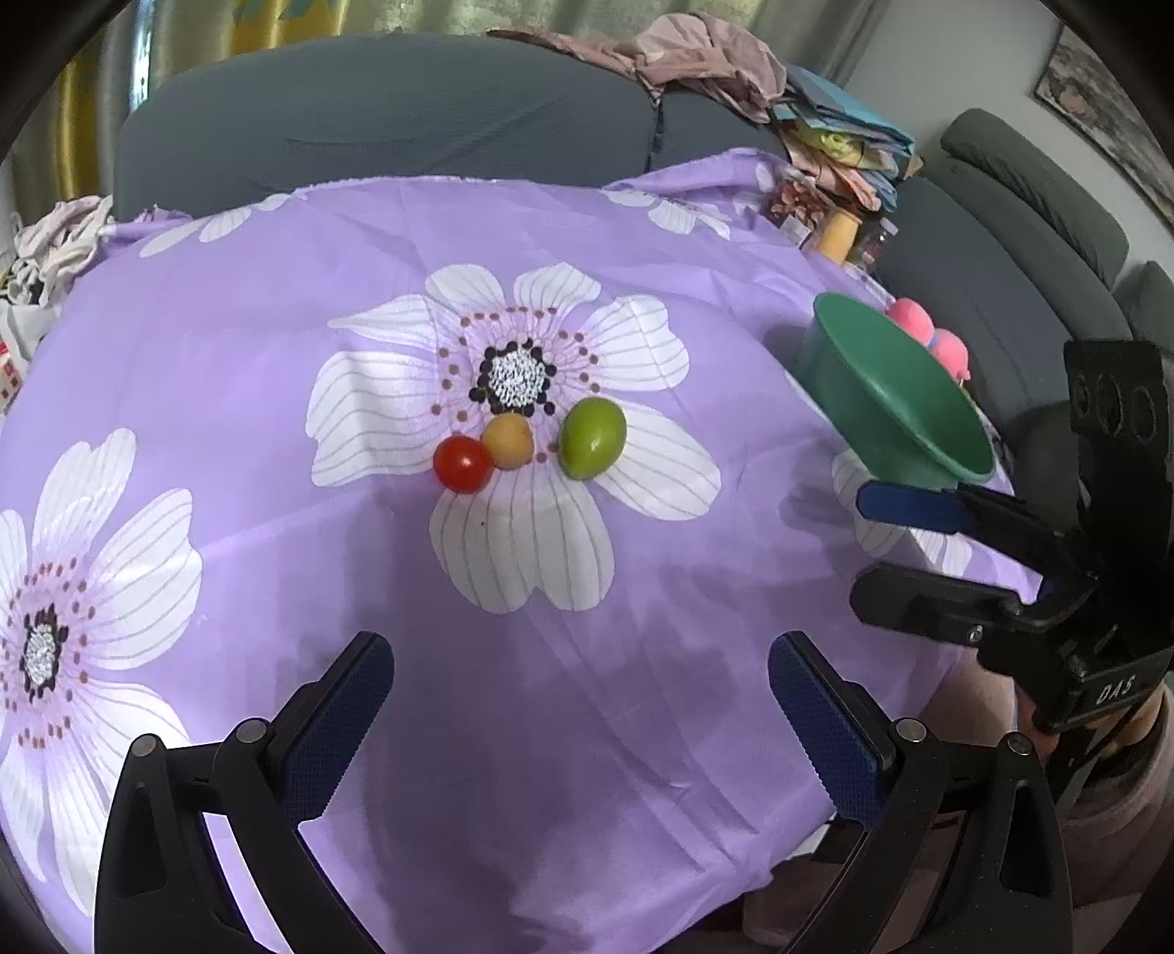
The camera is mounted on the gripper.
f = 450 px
How much is the width of the green fruit at [593, 439]?
A. 4.9cm
B. 2.3cm
C. 3.3cm
C
What's the minimum gripper opening that fits around the red tomato at [463, 463]?
A. 5.2cm
B. 2.6cm
B
Measure the straight-line distance from the small orange fruit at [508, 439] to the red tomato at [463, 463].
A. 0.5cm
B. 1.5cm
C. 0.8cm
D. 2.7cm
D
